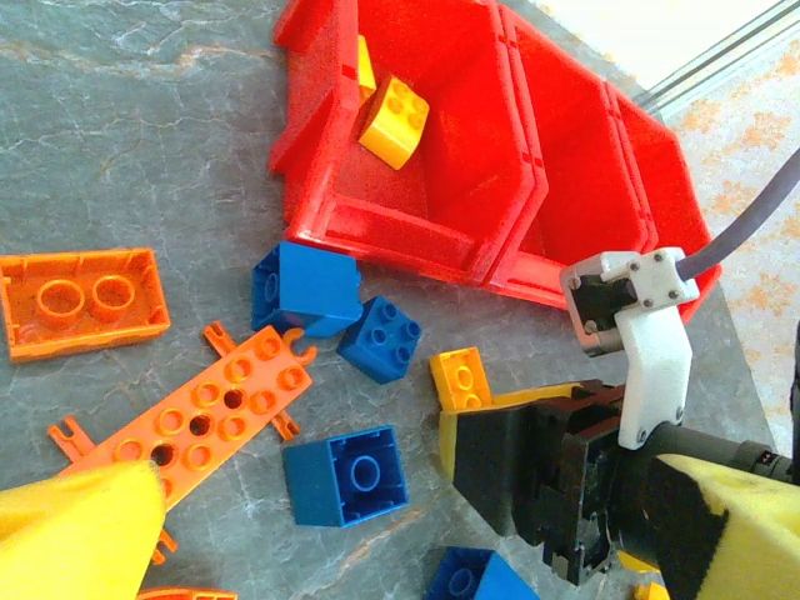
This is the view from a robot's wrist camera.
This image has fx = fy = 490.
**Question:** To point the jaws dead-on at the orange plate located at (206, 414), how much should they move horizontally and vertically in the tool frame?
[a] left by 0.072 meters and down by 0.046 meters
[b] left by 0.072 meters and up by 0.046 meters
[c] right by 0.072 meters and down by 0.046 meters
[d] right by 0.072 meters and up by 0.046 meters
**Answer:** a

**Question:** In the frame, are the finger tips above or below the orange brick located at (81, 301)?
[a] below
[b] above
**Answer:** a

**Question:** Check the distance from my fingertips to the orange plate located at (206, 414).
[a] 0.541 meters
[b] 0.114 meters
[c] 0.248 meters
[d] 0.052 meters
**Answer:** b

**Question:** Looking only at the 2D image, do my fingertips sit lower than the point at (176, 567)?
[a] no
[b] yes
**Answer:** a

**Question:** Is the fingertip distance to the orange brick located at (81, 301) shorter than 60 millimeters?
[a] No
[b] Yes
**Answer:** a

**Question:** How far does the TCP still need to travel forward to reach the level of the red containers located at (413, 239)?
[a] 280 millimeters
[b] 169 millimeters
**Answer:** b

